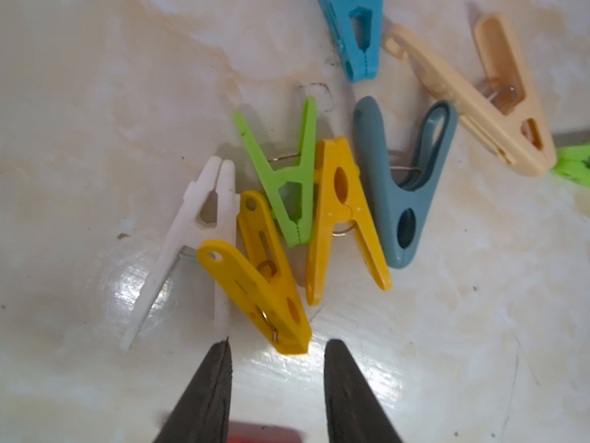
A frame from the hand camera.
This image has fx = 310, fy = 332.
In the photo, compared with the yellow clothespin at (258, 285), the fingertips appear lower.
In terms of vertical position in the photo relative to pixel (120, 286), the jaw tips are further down.
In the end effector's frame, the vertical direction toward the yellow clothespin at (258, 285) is up.
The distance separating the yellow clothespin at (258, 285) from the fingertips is 2 cm.
